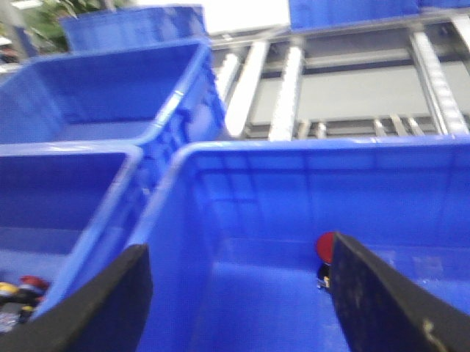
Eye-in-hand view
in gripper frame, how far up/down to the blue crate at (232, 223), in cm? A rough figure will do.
16 centimetres down
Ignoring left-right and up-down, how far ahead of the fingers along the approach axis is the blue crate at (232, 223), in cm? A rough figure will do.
32 centimetres
